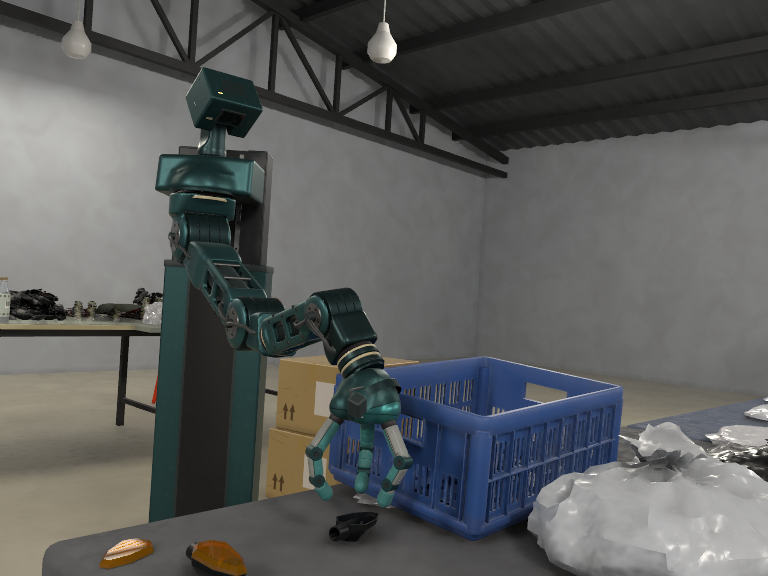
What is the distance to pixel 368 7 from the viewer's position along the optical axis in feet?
26.54

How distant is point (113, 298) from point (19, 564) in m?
5.25

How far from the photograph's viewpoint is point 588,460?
3.744ft

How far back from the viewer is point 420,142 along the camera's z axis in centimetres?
997.1

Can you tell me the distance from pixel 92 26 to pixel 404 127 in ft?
15.15

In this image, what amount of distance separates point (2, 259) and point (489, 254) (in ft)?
24.18

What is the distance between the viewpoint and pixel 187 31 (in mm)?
7820

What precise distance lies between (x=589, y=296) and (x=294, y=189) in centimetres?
461.0

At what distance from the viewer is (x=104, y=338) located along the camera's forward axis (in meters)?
7.30

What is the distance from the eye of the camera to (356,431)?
1.08m

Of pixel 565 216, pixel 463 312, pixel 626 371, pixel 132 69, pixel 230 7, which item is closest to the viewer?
pixel 132 69

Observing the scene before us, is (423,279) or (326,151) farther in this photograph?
(423,279)

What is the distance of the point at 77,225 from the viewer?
7.05 m

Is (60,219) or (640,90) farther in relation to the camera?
(640,90)

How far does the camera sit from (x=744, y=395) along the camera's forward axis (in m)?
8.69

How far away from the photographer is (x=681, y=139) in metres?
9.54

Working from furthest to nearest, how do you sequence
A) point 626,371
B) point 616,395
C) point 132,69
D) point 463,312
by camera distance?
point 463,312 → point 626,371 → point 132,69 → point 616,395

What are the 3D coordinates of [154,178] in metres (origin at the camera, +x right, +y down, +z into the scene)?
(-2.480, -1.183, 7.616)

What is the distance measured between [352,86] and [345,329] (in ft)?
29.91

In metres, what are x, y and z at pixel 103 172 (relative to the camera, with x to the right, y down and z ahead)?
(-2.872, -1.183, 7.218)

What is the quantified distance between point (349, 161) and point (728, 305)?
208.24 inches

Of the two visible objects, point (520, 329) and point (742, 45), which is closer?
point (742, 45)

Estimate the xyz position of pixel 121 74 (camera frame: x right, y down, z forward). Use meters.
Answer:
(-2.722, -2.214, 7.308)
